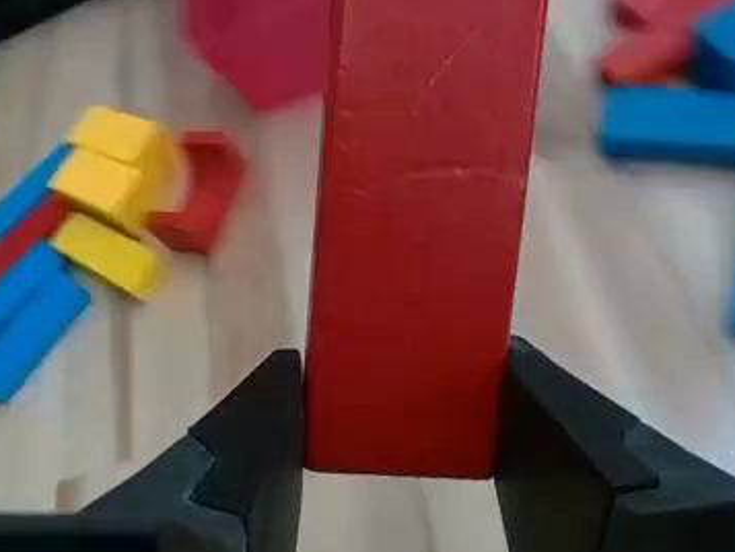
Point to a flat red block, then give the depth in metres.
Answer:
[429,159], 0.086 metres

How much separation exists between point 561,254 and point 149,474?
25.3 centimetres

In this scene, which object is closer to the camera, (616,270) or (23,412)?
(616,270)

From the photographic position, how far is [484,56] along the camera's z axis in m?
0.084

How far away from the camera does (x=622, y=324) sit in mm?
273

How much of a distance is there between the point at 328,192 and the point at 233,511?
1.69 inches

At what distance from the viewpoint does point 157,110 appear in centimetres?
41.9

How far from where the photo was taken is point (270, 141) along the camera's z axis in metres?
0.376

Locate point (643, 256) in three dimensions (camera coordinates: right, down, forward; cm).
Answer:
(11.2, -0.8, 28.2)

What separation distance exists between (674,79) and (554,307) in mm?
122

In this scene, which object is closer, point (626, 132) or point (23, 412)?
point (626, 132)

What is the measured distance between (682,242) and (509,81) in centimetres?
22.4

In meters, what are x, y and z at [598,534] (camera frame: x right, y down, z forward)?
(0.023, 0.026, 0.068)

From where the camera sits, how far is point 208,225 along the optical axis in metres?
0.341

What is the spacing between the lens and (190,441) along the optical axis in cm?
7.2

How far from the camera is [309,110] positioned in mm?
377

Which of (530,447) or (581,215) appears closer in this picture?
(530,447)

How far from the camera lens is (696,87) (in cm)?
30.8
